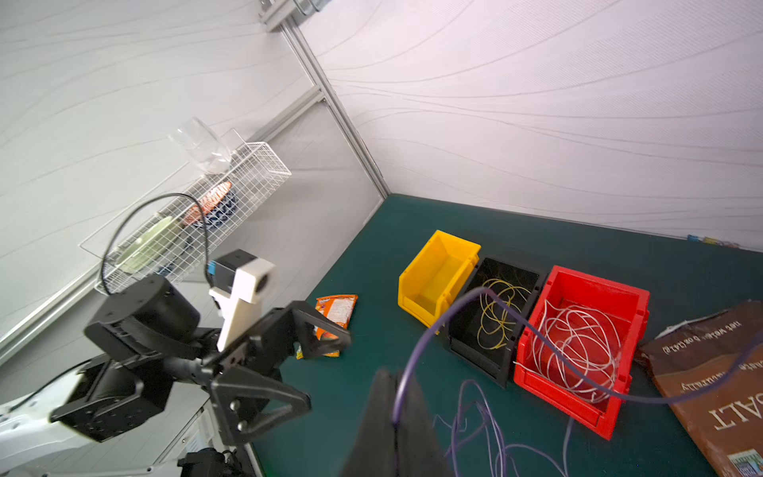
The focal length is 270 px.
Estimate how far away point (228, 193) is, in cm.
53.9
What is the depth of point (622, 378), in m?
0.324
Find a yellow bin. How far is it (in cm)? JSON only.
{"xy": [414, 284], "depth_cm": 60.1}
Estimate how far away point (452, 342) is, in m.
0.493
